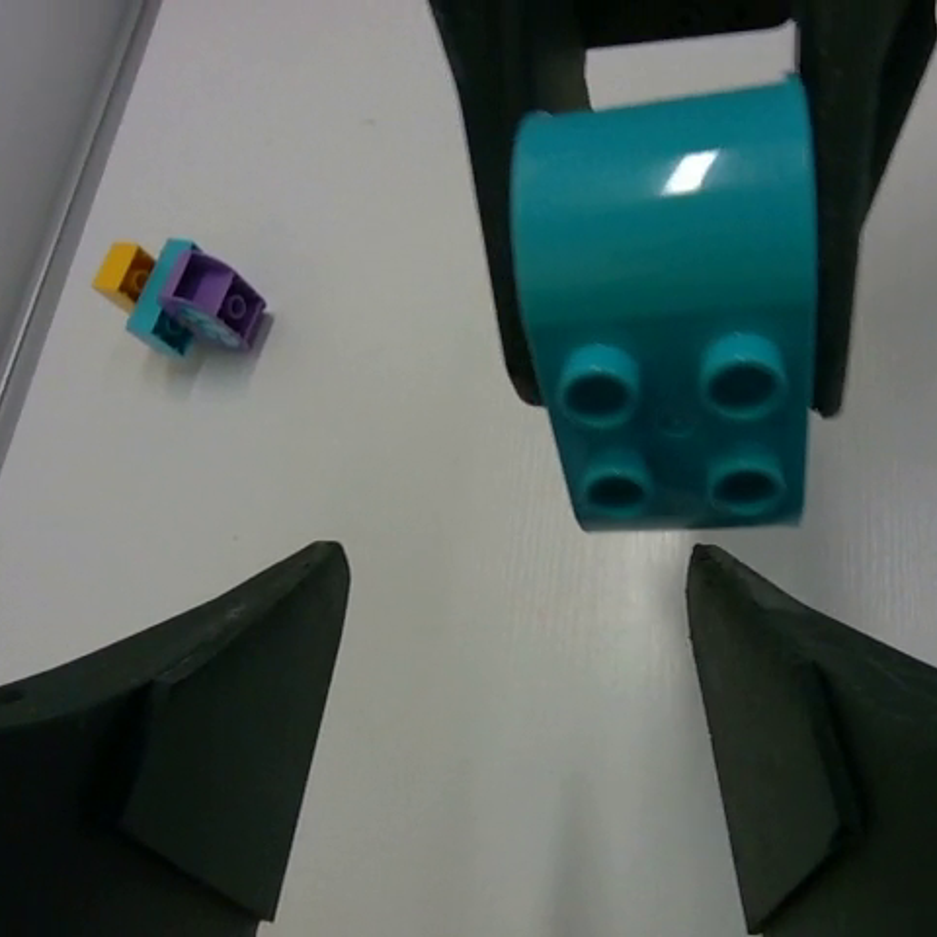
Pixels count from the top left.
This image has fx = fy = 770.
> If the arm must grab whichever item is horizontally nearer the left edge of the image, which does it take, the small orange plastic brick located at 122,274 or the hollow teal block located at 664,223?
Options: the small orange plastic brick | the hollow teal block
the small orange plastic brick
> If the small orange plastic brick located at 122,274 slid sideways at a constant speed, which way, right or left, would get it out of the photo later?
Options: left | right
right
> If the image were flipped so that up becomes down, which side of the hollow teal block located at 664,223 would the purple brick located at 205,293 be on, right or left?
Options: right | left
left
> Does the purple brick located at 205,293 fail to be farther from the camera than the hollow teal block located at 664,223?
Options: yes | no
no
